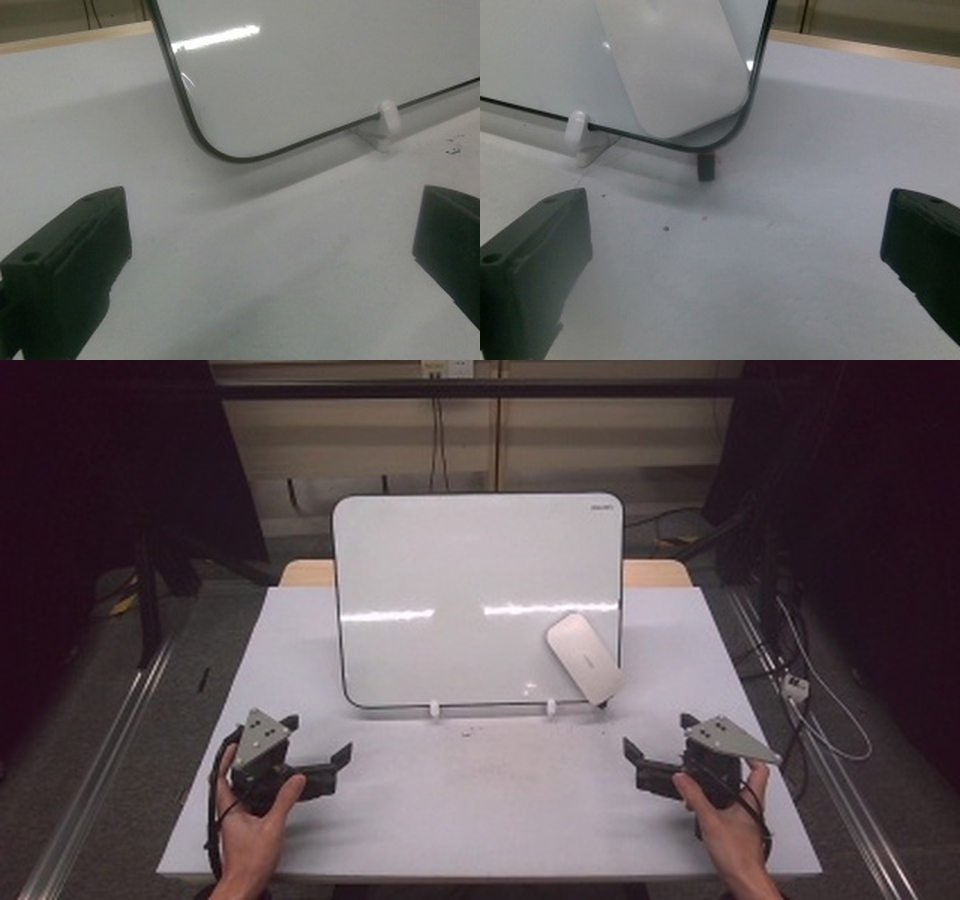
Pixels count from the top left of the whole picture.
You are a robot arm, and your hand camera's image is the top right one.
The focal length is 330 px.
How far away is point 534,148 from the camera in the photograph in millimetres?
224

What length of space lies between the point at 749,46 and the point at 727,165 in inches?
3.03

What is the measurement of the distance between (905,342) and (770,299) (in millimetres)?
59

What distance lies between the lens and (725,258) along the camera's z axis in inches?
6.65

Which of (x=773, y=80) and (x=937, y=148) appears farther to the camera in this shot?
(x=773, y=80)

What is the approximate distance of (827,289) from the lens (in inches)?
6.30

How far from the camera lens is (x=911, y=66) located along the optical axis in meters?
0.342

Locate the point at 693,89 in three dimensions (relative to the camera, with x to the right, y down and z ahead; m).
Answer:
(-0.015, -0.051, 0.184)

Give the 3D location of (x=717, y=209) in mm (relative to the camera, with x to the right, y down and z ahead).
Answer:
(-2, 17, 193)

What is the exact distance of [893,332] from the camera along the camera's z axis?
0.147 meters

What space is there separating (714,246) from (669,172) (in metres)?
0.062

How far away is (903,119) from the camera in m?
0.270

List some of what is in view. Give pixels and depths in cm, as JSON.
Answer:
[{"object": "small dark peg", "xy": [707, 165], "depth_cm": 20.3}, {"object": "eraser", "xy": [673, 68], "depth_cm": 18.6}]

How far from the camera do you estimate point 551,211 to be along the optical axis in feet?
0.251

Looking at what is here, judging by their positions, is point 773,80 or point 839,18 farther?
point 839,18

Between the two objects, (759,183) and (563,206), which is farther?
(759,183)

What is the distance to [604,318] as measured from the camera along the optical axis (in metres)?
0.144

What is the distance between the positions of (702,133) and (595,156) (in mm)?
81
